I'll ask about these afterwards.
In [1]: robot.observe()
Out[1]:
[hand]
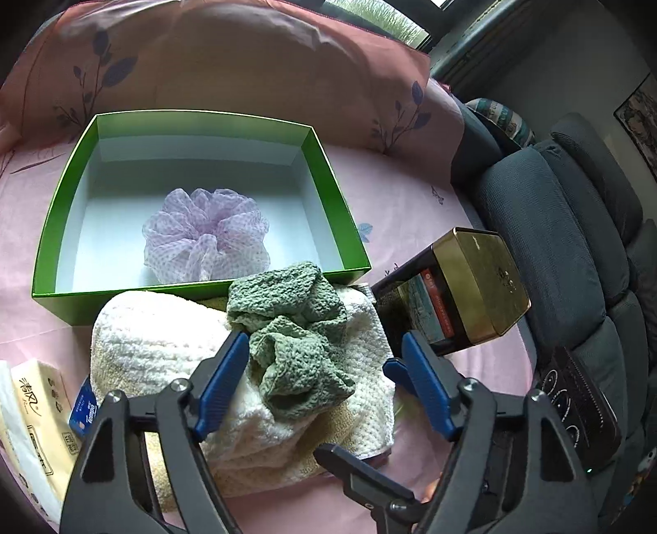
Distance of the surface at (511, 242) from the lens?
Roughly 24.8 inches.
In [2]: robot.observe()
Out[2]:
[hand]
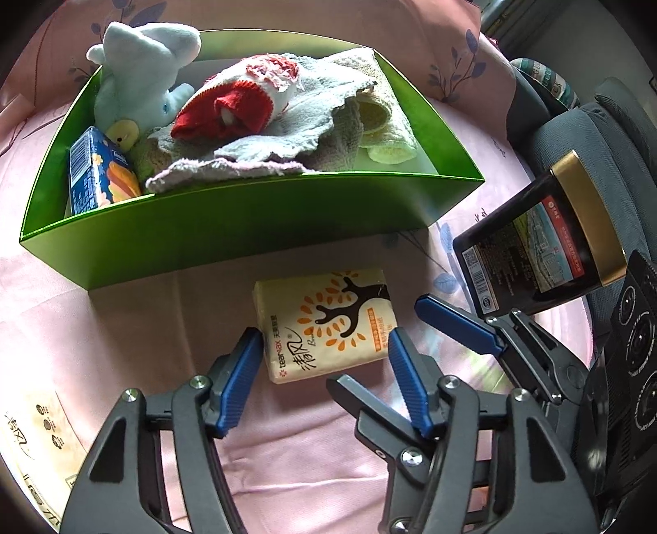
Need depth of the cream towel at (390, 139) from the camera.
Roughly 6.0 inches.
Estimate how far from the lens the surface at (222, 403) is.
Roughly 2.7 inches.
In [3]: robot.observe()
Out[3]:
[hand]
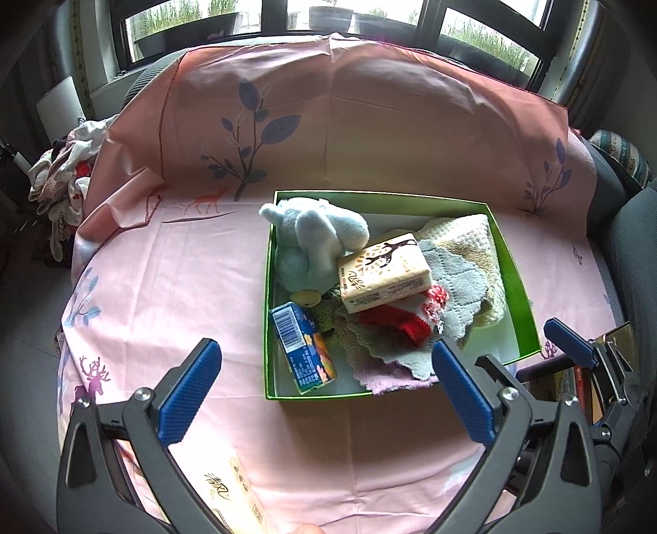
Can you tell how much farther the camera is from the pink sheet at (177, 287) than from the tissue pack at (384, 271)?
Roughly 2.5 inches.
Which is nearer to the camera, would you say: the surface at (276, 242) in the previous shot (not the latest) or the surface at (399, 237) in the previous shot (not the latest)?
The surface at (276, 242) in the previous shot (not the latest).
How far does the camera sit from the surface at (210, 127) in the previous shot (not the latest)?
Roughly 4.1 inches.
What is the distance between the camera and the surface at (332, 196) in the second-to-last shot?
Roughly 4.4 inches.
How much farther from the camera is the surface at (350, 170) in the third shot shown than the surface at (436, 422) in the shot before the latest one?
12.4 inches.
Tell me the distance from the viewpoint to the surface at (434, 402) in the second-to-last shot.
Roughly 2.7 inches.
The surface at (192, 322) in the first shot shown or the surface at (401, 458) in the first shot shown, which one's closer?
The surface at (192, 322) in the first shot shown.
